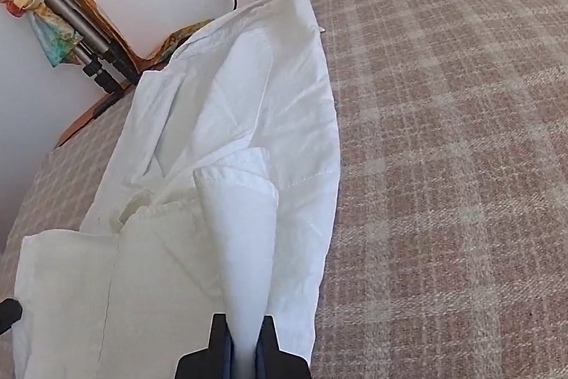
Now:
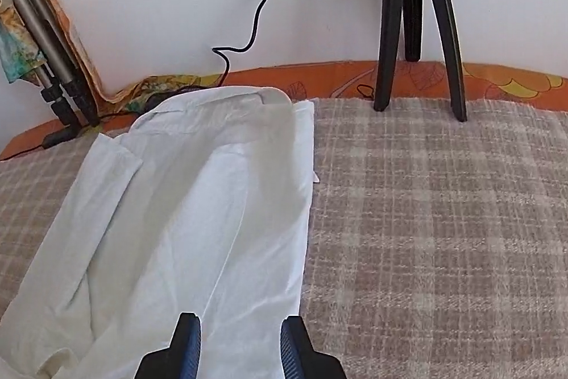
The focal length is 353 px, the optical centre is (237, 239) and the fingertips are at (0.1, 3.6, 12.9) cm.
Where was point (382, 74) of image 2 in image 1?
out of view
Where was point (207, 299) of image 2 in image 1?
[257, 107]
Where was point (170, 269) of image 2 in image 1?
[224, 102]
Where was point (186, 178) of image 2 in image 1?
[222, 62]
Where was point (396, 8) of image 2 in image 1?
out of view
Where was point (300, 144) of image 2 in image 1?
[301, 7]
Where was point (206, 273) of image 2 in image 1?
[253, 94]
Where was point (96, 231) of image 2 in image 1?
[157, 123]
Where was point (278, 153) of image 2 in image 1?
[287, 20]
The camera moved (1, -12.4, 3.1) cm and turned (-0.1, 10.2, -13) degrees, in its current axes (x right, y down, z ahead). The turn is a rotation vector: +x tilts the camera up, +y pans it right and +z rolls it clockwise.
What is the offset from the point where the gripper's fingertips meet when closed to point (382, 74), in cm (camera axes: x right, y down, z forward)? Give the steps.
Match in image 1: out of view, so can't triangulate
Depth ≈ 24.4 cm
Right of the camera ≈ 11.7 cm
Down from the camera ≈ -13.3 cm
Offset = (right, down, depth) − fingertips = (11.7, -13.3, 24.4) − (0.1, 3.6, 12.9) = (11.6, -16.9, 11.5) cm
If I closed now, would that point be between the fingertips? no
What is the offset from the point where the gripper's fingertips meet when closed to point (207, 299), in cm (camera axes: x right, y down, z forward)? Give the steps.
Match in image 1: (257, 107)
Lens distortion: small
Without the rotation = (257, 107) rotated by (0.1, -10.2, 13) degrees = (224, 107)
Shift in y = 107 − 299 = -192 px
Pixels from centre = 107 − 239 = -132 px
Depth = (focal length × move down − pixels from centre × move ahead) / shift = (353 × (-12.4) − (-132) × 3.1) / (-192) = (-4377.2 − (-409.2)) / (-192) = -3968 / (-192) = 20.7 cm
Right of the camera = (x − centre x) × depth / focal length = (207 − 237) × 20.7 / 353 = -1.8 cm
Down from the camera = (y − centre y) × depth / focal length = (299 − 239) × 20.7 / 353 = 3.5 cm
Offset = (right, down, depth) − fingertips = (-1.8, 3.5, 20.7) − (0.1, 3.6, 12.9) = (-1.9, -0.1, 7.8) cm
If I closed now, would that point be between the fingertips? no
